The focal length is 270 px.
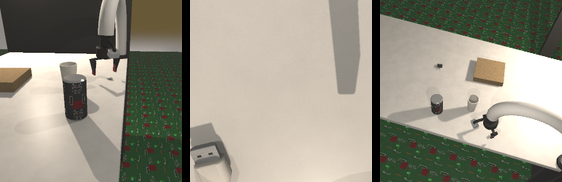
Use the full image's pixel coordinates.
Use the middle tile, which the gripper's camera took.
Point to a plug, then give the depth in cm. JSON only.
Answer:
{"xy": [211, 165], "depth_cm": 13.6}

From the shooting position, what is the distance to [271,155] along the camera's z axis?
146 mm

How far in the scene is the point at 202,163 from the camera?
140 millimetres

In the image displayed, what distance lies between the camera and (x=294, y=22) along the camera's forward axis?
12.1 cm

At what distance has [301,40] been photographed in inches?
4.88

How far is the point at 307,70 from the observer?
0.423 feet

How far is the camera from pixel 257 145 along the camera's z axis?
0.144 meters

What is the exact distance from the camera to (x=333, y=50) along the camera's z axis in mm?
126
